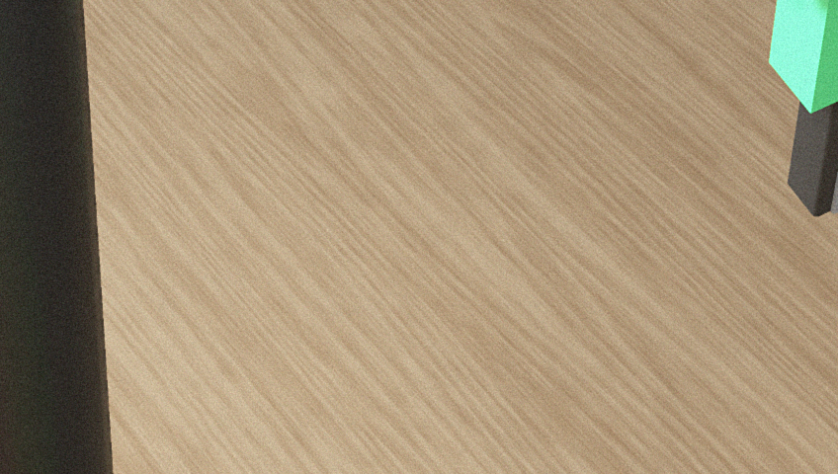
Would the point at 193,411 be more than 14 ft from the camera in this shot?
(A) No (B) Yes
(A) No
What's the depth to the point at 184,96?
(A) 4.1 ft (B) 7.7 ft
(B) 7.7 ft
How far is the point at 375,388 away from the point at 583,122?
(A) 1.0 ft (B) 1.4 ft (C) 0.7 ft
(B) 1.4 ft
Depth estimate for the point at 1,380, please.
(A) 0.8 ft (B) 2.7 ft (C) 1.5 ft
(C) 1.5 ft
Depth to the point at 823,225, please.
(A) 3.7 ft (B) 7.2 ft
(B) 7.2 ft
how far away is the point at 375,388 from the camera in this shot
(A) 6.7 ft (B) 3.4 ft (C) 1.7 ft
(A) 6.7 ft
Tell me if the point at 110,338 is beyond 14 ft from the camera.
(A) Yes (B) No
(B) No
distance from the point at 823,225 to the point at 1,380?
(A) 3.2 ft (B) 5.9 ft (C) 10.9 ft
(B) 5.9 ft
